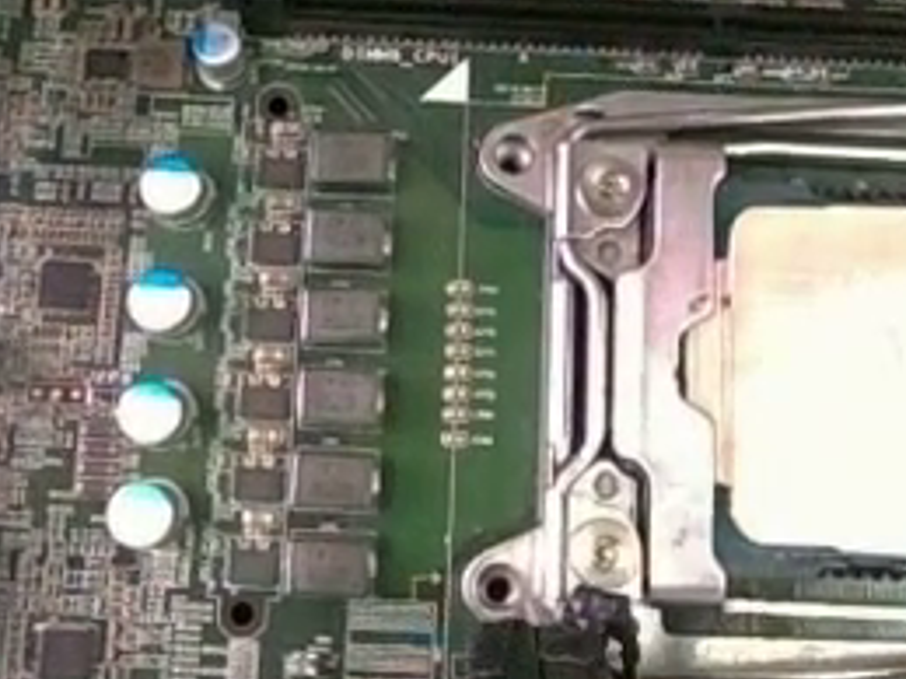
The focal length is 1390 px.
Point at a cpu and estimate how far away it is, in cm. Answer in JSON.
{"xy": [883, 376], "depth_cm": 17.7}
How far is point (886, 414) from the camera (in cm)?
17.6
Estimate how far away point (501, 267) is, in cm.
18.7
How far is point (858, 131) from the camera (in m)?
0.19
